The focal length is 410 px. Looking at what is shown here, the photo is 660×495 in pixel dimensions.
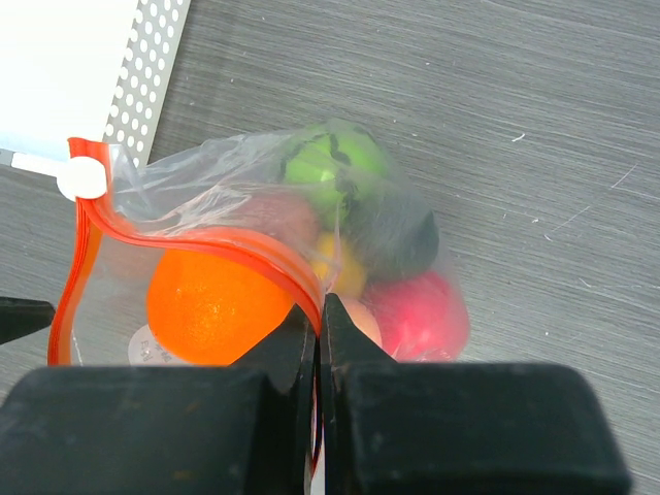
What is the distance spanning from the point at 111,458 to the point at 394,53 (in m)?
0.387

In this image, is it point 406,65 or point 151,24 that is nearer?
point 151,24

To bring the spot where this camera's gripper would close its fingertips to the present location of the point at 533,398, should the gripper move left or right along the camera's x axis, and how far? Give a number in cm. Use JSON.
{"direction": "right", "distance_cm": 1.9}

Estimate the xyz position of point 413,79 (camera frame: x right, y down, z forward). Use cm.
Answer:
(7.8, -15.2, 35.5)

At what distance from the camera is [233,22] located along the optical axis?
37.0 centimetres

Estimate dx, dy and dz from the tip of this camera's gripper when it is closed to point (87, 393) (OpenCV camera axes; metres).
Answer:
(-0.017, -0.006, -0.117)

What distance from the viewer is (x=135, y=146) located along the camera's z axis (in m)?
0.342

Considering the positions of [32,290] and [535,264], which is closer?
[535,264]

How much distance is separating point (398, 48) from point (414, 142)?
0.280 feet

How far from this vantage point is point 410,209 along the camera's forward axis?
0.350 metres

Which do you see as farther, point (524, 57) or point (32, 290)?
point (32, 290)

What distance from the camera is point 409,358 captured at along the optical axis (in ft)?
1.114

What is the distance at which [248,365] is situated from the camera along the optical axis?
0.265 feet

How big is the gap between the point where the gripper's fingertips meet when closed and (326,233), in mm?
204

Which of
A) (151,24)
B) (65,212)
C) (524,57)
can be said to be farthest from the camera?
(65,212)

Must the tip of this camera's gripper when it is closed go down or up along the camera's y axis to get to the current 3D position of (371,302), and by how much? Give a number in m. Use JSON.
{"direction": "down", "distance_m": 0.024}

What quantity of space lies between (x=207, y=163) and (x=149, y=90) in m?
0.076

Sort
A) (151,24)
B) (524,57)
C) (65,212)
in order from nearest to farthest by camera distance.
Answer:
(151,24) < (524,57) < (65,212)

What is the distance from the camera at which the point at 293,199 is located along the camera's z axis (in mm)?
358

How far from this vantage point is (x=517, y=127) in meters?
0.346

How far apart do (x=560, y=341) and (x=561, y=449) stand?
0.365 m

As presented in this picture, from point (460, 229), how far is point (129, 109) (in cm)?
28.9

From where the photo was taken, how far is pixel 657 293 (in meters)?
0.334

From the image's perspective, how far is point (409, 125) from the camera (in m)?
0.354

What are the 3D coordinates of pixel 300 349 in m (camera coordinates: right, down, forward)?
(-0.005, 0.022, 0.092)

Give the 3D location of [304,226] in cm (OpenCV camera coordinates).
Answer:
(-1.7, -2.2, 35.2)

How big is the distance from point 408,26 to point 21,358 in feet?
1.556
